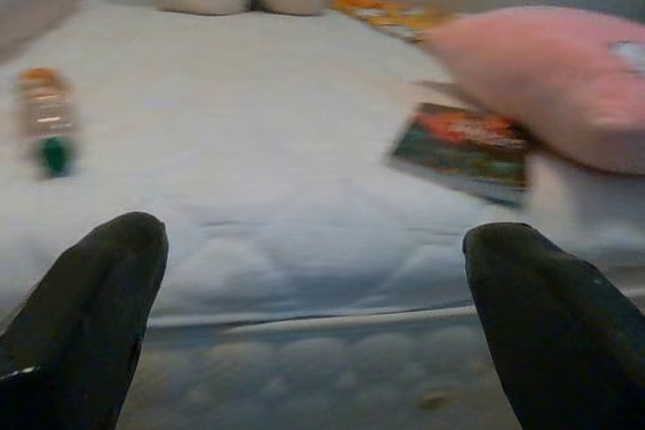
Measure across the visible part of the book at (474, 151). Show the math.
True size ≈ 13.5 cm
Edge pixels: (405, 130), (526, 168)
Size in the image = sqrt((526 - 405)^2 + (168 - 130)^2) = 127 px
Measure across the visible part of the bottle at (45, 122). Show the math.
True size ≈ 5.0 cm
Edge pixels: (25, 125), (74, 118)
Size in the image = sqrt((74 - 25)^2 + (125 - 118)^2) = 49 px
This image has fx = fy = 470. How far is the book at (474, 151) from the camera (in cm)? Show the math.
Distance = focal length * true size / size in the image = 470 * 13.5 / 127 = 50.0 cm
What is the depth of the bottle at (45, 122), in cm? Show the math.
Distance = focal length * true size / size in the image = 470 * 5.0 / 49 = 48.0 cm
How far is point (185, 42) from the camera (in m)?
0.909
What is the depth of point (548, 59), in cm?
51.8
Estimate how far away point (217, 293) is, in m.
0.387
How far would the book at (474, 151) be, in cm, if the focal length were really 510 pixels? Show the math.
Distance = focal length * true size / size in the image = 510 * 13.5 / 127 = 54.2 cm
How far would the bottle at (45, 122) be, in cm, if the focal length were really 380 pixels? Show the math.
Distance = focal length * true size / size in the image = 380 * 5.0 / 49 = 38.8 cm
